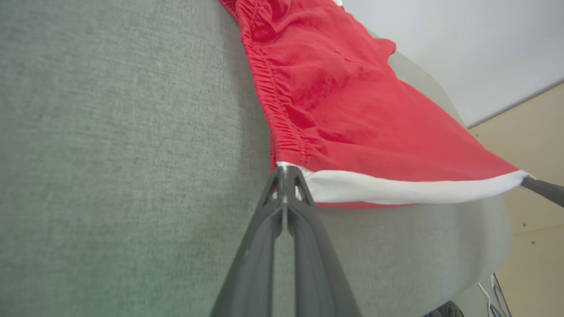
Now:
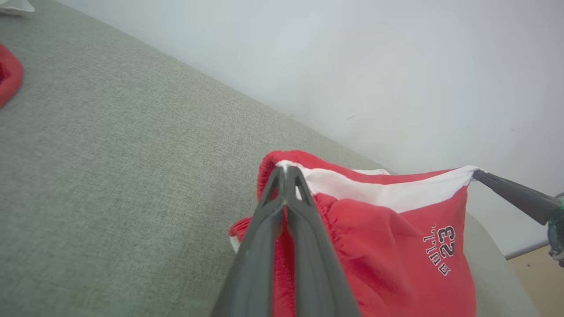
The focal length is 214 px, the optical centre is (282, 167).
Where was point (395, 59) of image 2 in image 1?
out of view
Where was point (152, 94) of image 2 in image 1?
out of view
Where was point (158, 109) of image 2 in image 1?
out of view
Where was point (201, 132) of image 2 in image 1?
out of view
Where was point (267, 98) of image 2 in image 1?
out of view
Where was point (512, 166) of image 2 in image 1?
[473, 22]
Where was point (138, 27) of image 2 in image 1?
out of view
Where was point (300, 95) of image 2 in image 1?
out of view
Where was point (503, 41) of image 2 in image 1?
out of view
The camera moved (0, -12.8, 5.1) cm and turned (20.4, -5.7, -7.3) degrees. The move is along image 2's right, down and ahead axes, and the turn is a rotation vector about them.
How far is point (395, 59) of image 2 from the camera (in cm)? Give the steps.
Same point in image 1: out of view, so can't triangulate
Estimated depth ≈ 41.3 cm
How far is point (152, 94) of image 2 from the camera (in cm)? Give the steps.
Same point in image 1: out of view, so can't triangulate
Estimated depth ≈ 20.7 cm
